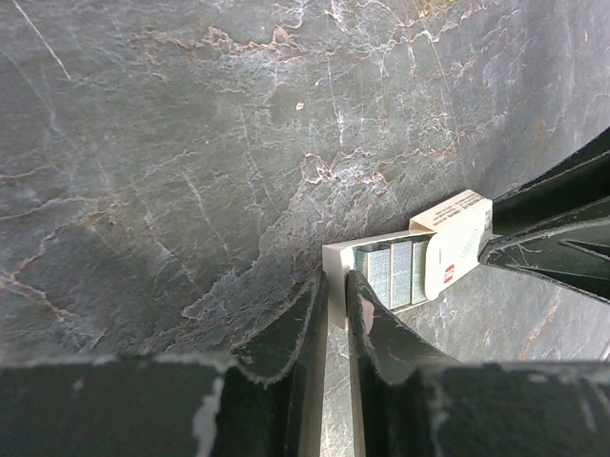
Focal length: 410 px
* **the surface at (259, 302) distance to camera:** 13.8 cm
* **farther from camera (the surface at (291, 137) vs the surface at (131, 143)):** The surface at (291, 137)
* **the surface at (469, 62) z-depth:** 20.9 cm
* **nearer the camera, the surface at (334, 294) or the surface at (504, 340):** The surface at (334, 294)
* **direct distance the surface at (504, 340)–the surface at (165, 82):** 25.1 cm
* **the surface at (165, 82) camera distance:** 11.4 cm
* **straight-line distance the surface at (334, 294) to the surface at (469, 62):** 14.6 cm
